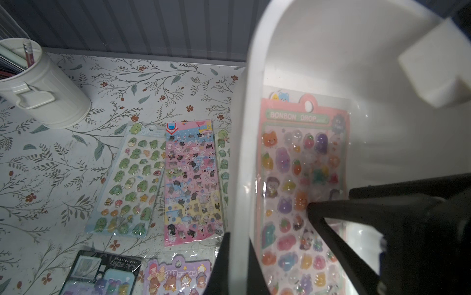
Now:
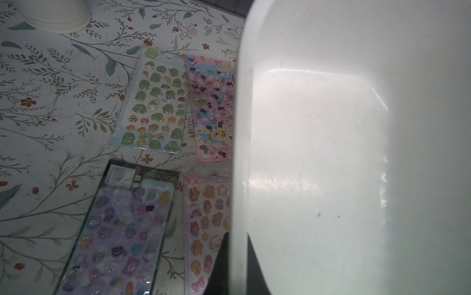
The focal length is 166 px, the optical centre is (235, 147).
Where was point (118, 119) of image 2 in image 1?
[96, 204]
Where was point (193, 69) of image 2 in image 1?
[172, 138]
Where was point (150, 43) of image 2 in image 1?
[136, 119]
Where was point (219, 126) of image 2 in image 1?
[192, 198]
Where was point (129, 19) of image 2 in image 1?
[122, 99]
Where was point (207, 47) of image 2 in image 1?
[191, 109]
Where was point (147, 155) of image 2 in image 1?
[115, 241]
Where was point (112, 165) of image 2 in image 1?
[80, 256]
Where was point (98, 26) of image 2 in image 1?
[96, 113]
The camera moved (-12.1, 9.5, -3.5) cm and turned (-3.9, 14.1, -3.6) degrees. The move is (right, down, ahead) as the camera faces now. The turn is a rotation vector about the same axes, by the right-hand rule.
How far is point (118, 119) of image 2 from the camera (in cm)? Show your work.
Same point in image 1: (96, 204)
Lens distortion: small
With the camera's turn undone = (96, 204) rotated by (3.9, -14.1, 3.6) degrees = (7, 194)
Parallax in x = 7 − 118 = -111 px
Pixels from centre = 7 − 235 = -228 px
Depth = (focal length × move right − pixels from centre × move ahead) / parallax = (166 × (-12.1) − (-228) × (-3.5)) / (-111) = (-2008.6 − 798) / (-111) = -2806.6 / (-111) = 25.3 cm
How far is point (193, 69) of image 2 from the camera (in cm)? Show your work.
Same point in image 1: (172, 138)
Lens distortion: small, but non-square pixels can throw off triangulation
Depth ≈ 32.9 cm
